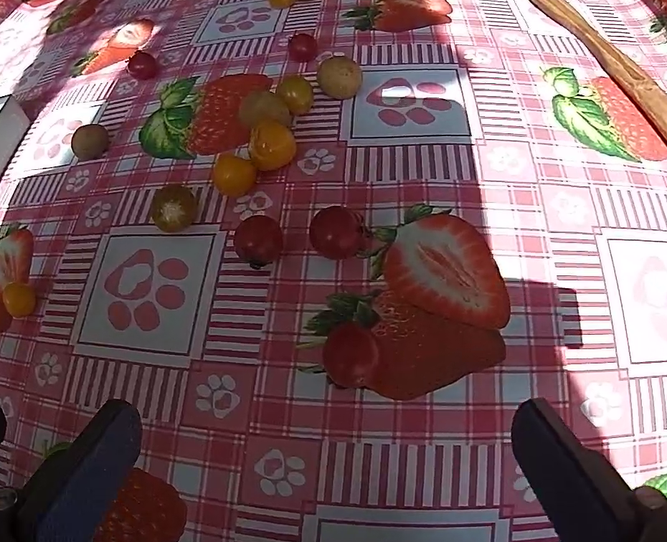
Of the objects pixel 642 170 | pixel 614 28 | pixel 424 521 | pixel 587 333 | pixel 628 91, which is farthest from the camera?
pixel 614 28

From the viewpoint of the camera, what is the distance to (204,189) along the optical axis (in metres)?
0.223

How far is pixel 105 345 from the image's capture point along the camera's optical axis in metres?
0.185

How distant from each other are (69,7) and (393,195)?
52.7cm

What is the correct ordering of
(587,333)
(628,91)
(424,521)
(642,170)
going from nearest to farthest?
1. (424,521)
2. (587,333)
3. (642,170)
4. (628,91)

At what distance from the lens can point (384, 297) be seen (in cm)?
18.0

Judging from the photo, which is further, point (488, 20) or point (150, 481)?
point (488, 20)

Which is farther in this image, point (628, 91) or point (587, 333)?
point (628, 91)

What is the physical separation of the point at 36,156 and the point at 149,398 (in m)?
0.220

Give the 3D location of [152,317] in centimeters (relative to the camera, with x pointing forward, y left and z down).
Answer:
(19.0, 8.3, 2.1)

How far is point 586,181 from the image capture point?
0.196 metres

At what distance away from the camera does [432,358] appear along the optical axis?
0.165 m

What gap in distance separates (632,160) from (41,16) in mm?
677

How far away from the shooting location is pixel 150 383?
0.571 ft

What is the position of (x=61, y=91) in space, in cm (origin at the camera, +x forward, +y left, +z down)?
(30.8, 23.6, -15.8)

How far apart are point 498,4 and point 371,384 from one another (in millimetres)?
304

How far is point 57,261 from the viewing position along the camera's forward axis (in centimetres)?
21.5

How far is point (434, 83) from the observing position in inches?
9.48

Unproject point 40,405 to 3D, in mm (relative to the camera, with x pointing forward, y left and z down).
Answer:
(174, 143, 65)

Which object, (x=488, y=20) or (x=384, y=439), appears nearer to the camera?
(x=384, y=439)

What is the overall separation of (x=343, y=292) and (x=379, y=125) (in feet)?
0.328

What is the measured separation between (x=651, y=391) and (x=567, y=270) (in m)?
0.066

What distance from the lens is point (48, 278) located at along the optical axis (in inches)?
8.26
